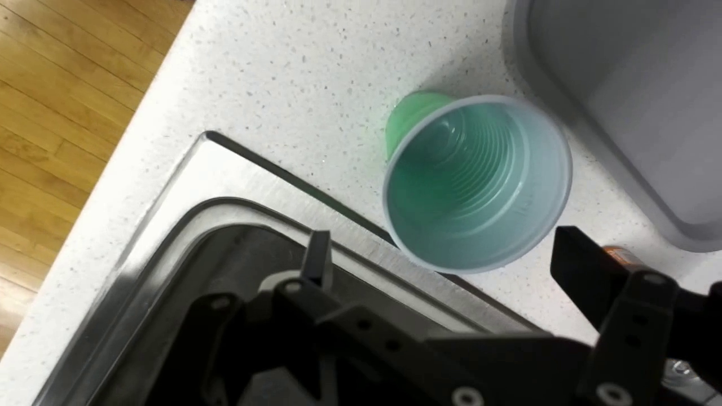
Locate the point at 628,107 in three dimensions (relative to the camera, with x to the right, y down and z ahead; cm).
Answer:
(19.7, -6.8, 30.8)

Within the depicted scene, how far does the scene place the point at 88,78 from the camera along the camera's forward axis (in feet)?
3.539

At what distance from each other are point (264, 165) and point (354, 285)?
133mm

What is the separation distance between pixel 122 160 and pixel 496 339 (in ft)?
0.960

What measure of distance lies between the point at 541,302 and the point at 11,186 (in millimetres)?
1412

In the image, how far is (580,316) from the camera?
1.283 feet

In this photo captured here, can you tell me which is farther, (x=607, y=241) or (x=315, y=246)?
(x=607, y=241)

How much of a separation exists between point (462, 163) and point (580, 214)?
12.8 cm

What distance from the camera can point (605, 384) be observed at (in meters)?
0.071

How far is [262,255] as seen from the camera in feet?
1.115

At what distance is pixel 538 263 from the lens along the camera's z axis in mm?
362

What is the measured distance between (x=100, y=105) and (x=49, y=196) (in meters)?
0.328

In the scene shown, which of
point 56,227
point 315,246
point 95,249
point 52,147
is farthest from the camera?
point 56,227

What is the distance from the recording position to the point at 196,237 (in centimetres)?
32.7

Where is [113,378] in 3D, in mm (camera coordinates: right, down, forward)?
(-230, 165, 377)

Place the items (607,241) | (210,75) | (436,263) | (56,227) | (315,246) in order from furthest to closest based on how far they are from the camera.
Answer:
(56,227), (607,241), (210,75), (436,263), (315,246)

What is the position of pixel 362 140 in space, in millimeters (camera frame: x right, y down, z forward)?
(-1, -43, 304)

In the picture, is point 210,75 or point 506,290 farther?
point 506,290

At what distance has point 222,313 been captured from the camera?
10.1cm

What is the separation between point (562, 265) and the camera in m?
0.155

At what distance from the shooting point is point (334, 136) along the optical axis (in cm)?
30.1

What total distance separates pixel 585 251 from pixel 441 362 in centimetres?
8.6

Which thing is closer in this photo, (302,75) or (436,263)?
(436,263)
